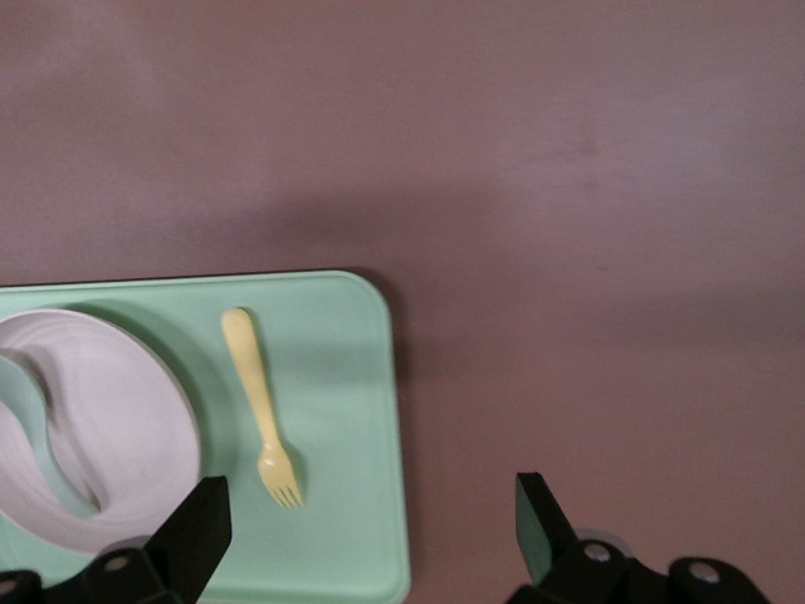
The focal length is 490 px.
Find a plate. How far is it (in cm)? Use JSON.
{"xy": [112, 427], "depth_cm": 37.4}
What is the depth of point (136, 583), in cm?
9.6
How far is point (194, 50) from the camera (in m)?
0.306
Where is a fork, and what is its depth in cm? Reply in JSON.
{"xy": [260, 407], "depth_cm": 35.2}
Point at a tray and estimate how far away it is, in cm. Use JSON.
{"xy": [340, 378], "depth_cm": 34.1}
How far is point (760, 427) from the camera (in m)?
0.310
